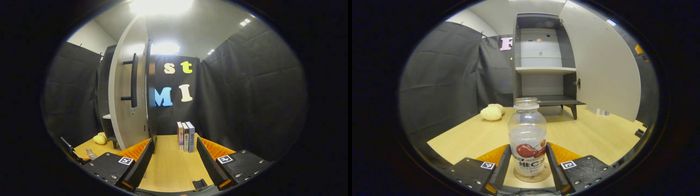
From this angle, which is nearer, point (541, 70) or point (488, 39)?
point (541, 70)

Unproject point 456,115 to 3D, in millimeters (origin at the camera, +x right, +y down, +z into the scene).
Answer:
(-805, 213, 761)

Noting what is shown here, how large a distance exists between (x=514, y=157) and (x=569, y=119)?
51.6cm

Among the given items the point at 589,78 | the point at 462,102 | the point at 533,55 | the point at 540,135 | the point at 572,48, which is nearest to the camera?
the point at 540,135

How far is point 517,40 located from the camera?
470 millimetres

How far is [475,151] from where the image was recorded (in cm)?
22.6

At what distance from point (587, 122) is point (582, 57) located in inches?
17.12

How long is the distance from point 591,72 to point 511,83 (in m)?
1.018

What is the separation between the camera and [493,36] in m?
1.117

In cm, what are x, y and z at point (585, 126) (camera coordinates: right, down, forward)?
(34.3, 17.8, 38.1)

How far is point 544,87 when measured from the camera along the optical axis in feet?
2.446

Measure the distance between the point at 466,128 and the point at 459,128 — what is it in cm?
4.9

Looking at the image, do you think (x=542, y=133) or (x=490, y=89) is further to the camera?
(x=490, y=89)

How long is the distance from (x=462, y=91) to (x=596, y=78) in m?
1.250

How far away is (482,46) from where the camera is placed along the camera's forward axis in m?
1.080

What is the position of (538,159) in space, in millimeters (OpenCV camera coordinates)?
(21, 110, 108)

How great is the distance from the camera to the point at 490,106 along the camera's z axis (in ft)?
1.952

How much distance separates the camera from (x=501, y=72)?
1.153m

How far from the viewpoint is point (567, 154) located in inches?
3.49

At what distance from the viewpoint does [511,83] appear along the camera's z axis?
1.172 metres

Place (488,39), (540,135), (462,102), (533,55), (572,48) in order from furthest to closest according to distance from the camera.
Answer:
(488,39), (462,102), (533,55), (572,48), (540,135)

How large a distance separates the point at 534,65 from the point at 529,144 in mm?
724

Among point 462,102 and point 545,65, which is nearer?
point 545,65
